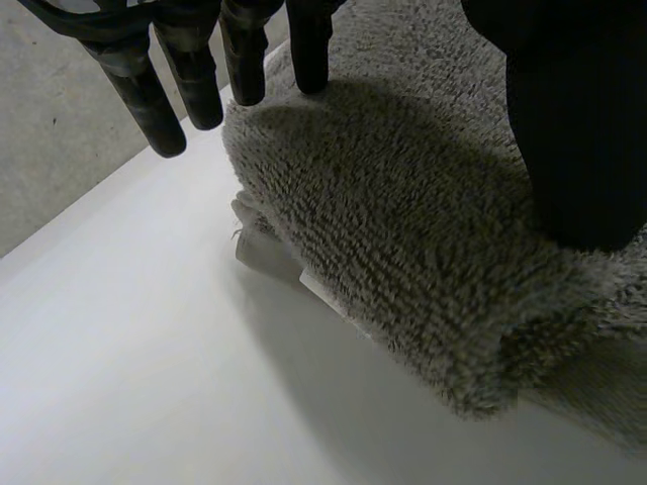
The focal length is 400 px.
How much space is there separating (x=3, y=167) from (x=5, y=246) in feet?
0.38

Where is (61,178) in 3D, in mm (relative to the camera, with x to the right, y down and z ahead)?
(-390, -100, 582)

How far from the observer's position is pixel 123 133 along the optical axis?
0.60m

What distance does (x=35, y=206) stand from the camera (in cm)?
57.9

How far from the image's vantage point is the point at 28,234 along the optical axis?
23.07 inches

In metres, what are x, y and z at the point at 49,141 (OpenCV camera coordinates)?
(-0.392, -0.148, 0.560)

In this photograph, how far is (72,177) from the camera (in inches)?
23.19

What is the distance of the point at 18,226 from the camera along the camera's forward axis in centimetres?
57.7

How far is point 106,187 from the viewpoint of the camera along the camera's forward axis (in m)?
0.55

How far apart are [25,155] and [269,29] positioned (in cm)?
41.1

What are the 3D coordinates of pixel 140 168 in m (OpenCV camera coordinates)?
(-0.248, -0.105, 0.530)

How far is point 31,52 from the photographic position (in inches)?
20.41

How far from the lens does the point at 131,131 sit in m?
0.61

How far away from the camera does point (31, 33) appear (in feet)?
1.68
